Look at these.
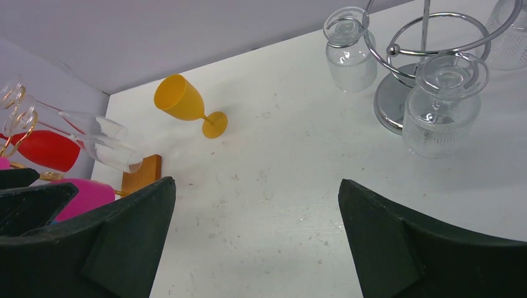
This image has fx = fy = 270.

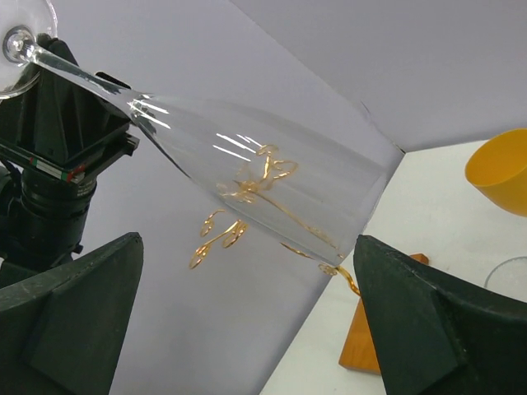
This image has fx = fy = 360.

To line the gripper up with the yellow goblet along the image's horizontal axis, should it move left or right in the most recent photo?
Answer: Right.
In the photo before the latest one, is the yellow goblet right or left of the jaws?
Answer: Left.
